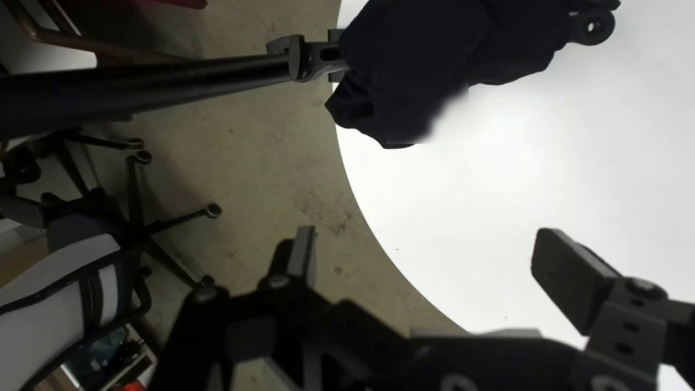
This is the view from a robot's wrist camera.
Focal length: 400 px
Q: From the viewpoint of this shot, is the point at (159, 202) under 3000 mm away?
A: yes
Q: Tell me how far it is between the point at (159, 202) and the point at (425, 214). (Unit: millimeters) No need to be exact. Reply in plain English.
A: approx 1795 mm
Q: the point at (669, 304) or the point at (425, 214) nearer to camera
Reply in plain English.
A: The point at (669, 304) is nearer the lens.
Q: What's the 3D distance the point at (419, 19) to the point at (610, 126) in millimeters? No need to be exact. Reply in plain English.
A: It's about 349 mm.
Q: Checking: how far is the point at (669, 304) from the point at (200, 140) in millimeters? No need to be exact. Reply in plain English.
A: That's roughly 1888 mm.
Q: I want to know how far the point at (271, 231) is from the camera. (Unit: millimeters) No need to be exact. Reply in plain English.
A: It's 1859 mm away.
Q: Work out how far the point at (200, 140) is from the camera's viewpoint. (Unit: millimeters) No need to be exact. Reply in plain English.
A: Around 1819 mm.
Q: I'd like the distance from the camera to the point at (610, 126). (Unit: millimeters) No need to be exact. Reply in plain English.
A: It's about 523 mm away.
